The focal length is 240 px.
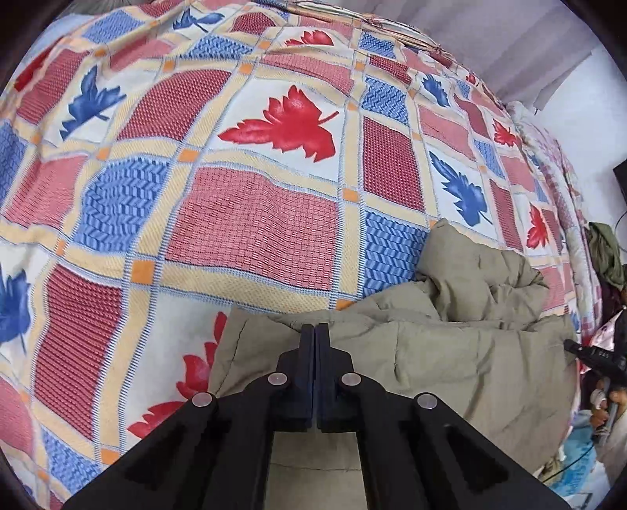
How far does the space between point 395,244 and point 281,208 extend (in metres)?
0.123

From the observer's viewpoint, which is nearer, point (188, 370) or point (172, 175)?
point (188, 370)

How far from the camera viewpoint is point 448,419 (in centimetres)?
5.4

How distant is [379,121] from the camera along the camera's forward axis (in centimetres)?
31.8

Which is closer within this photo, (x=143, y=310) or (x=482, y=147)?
(x=143, y=310)

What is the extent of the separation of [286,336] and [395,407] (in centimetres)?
9.3

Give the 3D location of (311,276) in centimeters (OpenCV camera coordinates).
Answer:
(-0.4, 0.6, 20.2)

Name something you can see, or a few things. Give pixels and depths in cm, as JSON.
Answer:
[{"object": "patterned bedspread", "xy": [251, 220], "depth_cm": 19.3}, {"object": "olive padded jacket", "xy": [451, 353], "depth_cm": 15.6}]

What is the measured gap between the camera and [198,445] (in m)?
0.047

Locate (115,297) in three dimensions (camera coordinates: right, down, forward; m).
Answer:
(-0.156, 0.022, 0.141)

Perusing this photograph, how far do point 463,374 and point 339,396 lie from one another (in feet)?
0.482

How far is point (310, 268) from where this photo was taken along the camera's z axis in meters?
0.204

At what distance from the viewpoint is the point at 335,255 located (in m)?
0.216

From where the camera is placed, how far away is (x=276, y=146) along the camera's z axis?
0.237 metres

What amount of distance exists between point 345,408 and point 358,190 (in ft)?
0.765

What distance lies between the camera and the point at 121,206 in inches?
6.14

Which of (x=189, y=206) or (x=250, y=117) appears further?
(x=250, y=117)

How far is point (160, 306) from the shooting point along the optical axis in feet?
0.505
